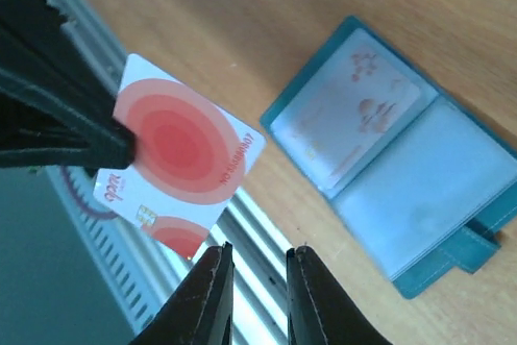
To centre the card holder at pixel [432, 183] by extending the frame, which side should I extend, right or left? right
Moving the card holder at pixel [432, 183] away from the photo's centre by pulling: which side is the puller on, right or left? right
